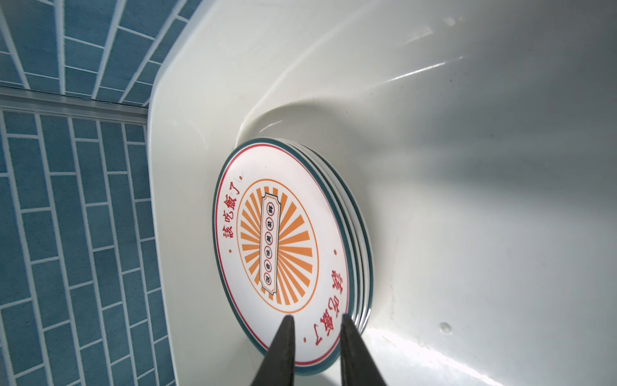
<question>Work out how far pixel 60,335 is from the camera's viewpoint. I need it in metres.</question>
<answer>0.435 m.</answer>
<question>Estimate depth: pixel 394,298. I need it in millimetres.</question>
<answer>148 mm.</answer>
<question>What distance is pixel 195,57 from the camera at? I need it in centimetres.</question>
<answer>12.9 cm.</answer>
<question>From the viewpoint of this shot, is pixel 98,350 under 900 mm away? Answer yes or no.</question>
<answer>Yes.</answer>
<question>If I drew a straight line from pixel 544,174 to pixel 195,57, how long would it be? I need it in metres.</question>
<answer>0.186 m.</answer>
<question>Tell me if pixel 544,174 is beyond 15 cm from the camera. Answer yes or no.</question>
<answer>No.</answer>
